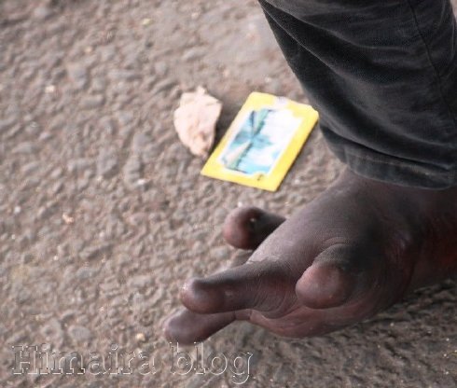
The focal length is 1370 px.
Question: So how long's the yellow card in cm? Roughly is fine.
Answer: approx. 8 cm

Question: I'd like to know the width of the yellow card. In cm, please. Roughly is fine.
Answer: approx. 5 cm

